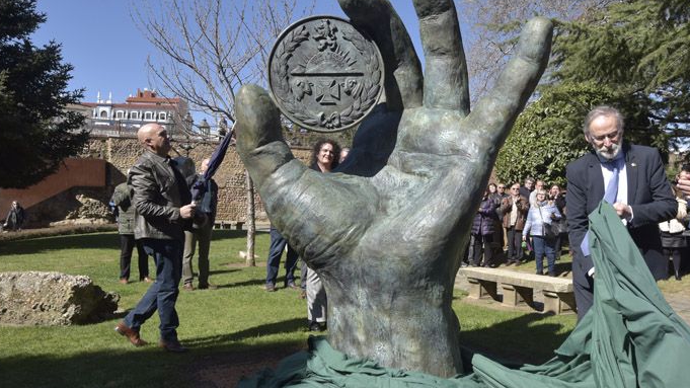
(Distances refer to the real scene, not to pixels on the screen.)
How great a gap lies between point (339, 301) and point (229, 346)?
95.5 inches

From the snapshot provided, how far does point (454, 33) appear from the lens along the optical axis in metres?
3.82

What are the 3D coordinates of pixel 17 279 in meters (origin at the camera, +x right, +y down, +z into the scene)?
(-3.46, 0.91, 7.19)

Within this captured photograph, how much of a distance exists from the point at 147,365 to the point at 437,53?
3.38 metres

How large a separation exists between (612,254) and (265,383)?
217 cm

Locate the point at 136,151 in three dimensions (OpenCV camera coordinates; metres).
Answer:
(-8.40, -1.70, 27.27)

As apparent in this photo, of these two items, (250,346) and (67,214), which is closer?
(250,346)

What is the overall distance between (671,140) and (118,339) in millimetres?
9333

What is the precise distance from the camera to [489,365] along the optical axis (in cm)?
354

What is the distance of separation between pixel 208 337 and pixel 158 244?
1293 mm

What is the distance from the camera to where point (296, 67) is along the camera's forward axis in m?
4.12

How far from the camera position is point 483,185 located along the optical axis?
3.71 meters

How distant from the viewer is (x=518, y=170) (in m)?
14.5

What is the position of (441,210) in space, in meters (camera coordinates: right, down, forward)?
(0.54, 0.09, 3.57)

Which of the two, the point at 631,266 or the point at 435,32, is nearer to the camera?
the point at 631,266

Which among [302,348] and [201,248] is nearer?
[302,348]

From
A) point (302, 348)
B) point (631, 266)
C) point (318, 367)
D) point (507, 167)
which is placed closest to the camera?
point (631, 266)

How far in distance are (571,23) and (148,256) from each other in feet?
27.0

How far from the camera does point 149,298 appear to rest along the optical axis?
5550mm

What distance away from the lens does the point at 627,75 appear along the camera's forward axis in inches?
414

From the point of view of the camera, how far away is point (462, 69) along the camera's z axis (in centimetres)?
388

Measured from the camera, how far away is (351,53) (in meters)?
4.08

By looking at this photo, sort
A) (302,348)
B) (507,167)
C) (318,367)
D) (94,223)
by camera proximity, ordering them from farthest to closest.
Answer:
(94,223)
(507,167)
(302,348)
(318,367)
